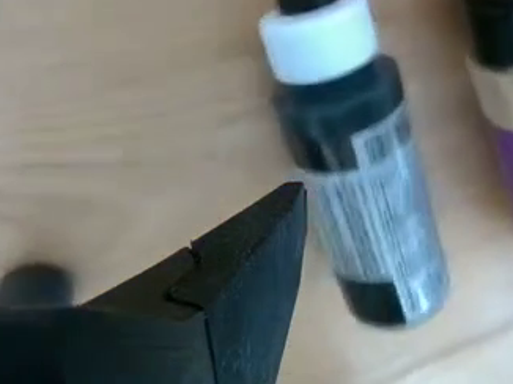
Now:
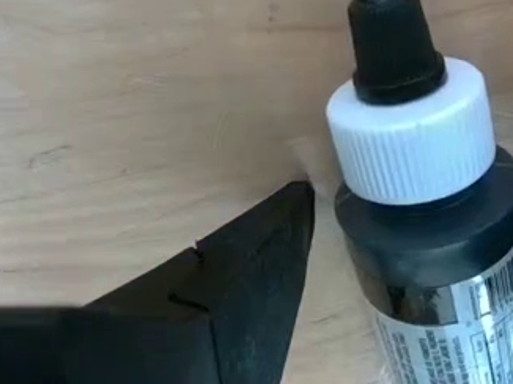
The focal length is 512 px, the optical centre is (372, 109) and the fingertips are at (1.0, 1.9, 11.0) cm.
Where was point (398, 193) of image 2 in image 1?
[311, 75]
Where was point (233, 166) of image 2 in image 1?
[191, 78]
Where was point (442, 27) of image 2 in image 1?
out of view
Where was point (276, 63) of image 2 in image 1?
out of view
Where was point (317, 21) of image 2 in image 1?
out of view
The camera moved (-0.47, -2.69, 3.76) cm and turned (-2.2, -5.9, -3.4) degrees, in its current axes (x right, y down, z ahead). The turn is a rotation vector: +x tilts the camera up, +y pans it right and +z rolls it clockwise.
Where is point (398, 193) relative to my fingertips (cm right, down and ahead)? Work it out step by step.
In image 1: (311, 75)
Lens distortion: small
With the camera's turn undone = (311, 75) rotated by (2.2, 5.9, 3.4) degrees = (367, 53)
Shift in y = 53 − 193 = -140 px
Pixels from centre = 53 − 109 = -56 px
Depth = (focal length × move down − pixels from centre × move ahead) ÷ shift = (512 × (-2.69) − (-56) × 3.76) ÷ (-140) = (-1377.28 − (-210.56)) ÷ (-140) = -1166.72 ÷ (-140) = 8.3 cm
Right of the camera = (x − centre x) × depth ÷ focal length = (398 − 372) × 8.3 ÷ 512 = 0.4 cm
Down from the camera = (y − centre y) × depth ÷ focal length = (193 − 109) × 8.3 ÷ 512 = 1.4 cm
Offset = (right, down, depth) − fingertips = (0.4, 1.4, 8.3) − (1.0, 1.9, 11.0) = (-0.6, -0.5, -2.7) cm
Is that point where the fingertips would close? maybe
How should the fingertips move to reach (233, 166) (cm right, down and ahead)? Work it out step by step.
In image 1: (191, 78)
Lens distortion: small
With the camera's turn undone = (191, 78) rotated by (2.2, 5.9, 3.4) degrees = (251, 51)
Shift in y = 51 − 166 = -115 px
Pixels from centre = 51 − 109 = -58 px
Depth = (focal length × move down − pixels from centre × move ahead) ÷ shift = (512 × (-2.69) − (-58) × 3.76) ÷ (-115) = (-1377.28 − (-218.08)) ÷ (-115) = -1159.2 ÷ (-115) = 10.1 cm
Right of the camera = (x − centre x) × depth ÷ focal length = (233 − 372) × 10.1 ÷ 512 = -2.7 cm
Down from the camera = (y − centre y) × depth ÷ focal length = (166 − 109) × 10.1 ÷ 512 = 1.1 cm
Offset = (right, down, depth) − fingertips = (-2.7, 1.1, 10.1) − (1.0, 1.9, 11.0) = (-3.7, -0.8, -0.9) cm
Is that point where the fingertips would close? maybe
